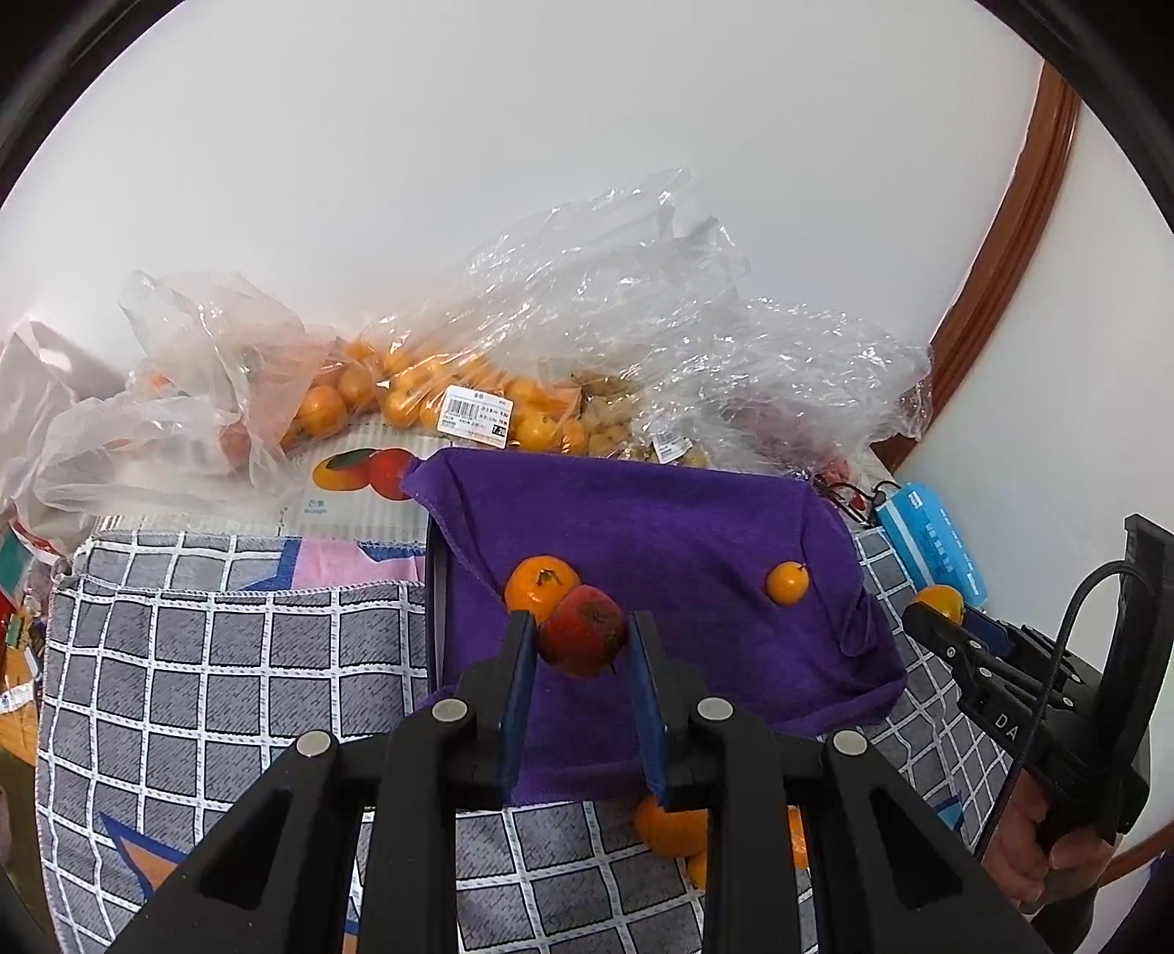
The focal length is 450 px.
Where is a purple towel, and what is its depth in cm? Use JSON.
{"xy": [661, 529], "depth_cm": 33.3}
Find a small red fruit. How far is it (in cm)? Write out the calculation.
Position in the image: (584, 639)
Edges: (555, 668), (613, 601)
Apparent size = sqrt((613 - 555)**2 + (668 - 601)**2) = 89 px
Real size ~ 2.3 cm
Distance = focal length * real size / apparent size = 450 * 2.3 / 89 = 11.6 cm
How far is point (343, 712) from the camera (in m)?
0.19
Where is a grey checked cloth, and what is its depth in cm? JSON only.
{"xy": [221, 661], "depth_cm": 18.1}
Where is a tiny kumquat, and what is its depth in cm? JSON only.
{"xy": [787, 582], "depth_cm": 30.1}
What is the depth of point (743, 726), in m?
0.07
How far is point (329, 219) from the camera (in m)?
0.26
